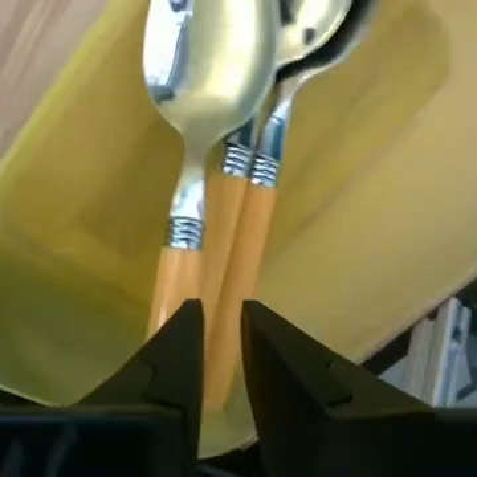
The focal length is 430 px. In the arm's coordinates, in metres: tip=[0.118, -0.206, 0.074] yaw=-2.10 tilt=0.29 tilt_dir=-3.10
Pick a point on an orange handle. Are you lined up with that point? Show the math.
Orange handle: at (178, 269)
Going straight down, the gripper lands at: (205, 263)
Error right in the image ≈ -0.008 m
Error up in the image ≈ 0.000 m
Image right, in the arm's axes = (cos(yaw), sin(yaw)) = (cos(-2.10), sin(-2.10)) = (-0.505, -0.863)
Image up, in the arm's axes = (-sin(yaw), cos(yaw)) = (0.863, -0.505)
Move = error right × image right + error up × image up = -0.008 × (-0.505, -0.863) + 0.000 × (0.863, -0.505) = (0.004, 0.007) m
Target = tip + move = (0.118, -0.206) + (0.004, 0.007) = (0.122, -0.199) m
Length of the move = √(0.004² + 0.007²) = 0.008 m
Lined up (within 0.02 m)? 0.008 < 0.02, so yes
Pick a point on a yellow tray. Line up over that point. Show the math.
Yellow tray: at (25, 306)
Going straight down, the gripper lands at: (205, 263)
Error right in the image ≈ -0.064 m
Error up in the image ≈ -0.036 m
Image right, in the arm's axes = (cos(yaw), sin(yaw)) = (cos(-2.10), sin(-2.10)) = (-0.505, -0.863)
Image up, in the arm's axes = (-sin(yaw), cos(yaw)) = (0.863, -0.505)
Move = error right × image right + error up × image up = -0.064 × (-0.505, -0.863) + (-0.036) × (0.863, -0.505) = (0.001, 0.073) m
Target = tip + move = (0.118, -0.206) + (0.001, 0.073) = (0.119, -0.133) m
Length of the move = √(0.001² + 0.073²) = 0.073 m
Already lined up (within 0.02 m)? 0.073 ≥ 0.02, so no
